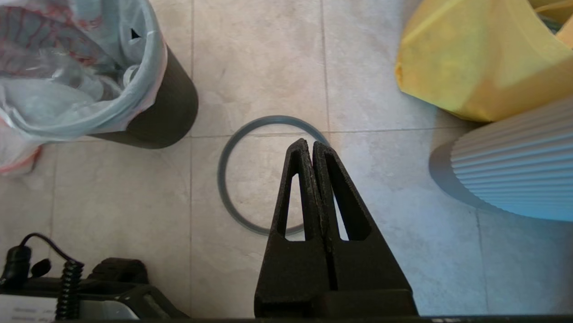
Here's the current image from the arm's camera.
Operator: what's the real distance the surface at (506,292) to the surface at (347,35)
Robot: 655 mm or so.
Operator: Checking: how far is the surface at (347,35) from my camera right now?
Robot: Approximately 667 mm.
Operator: Which one's nearer, the surface at (506,292) or the surface at (27,125)?
Robot: The surface at (27,125), it seems.
Operator: In the actual world, the surface at (27,125) is how far from the surface at (416,191)?
Robot: Straight line: 681 mm.
Operator: What's the range from the camera to the surface at (24,121)?
Robot: It's roughly 384 mm from the lens.
Operator: I wonder if the surface at (416,191) is further away from the camera than the surface at (134,101).
Robot: Yes.
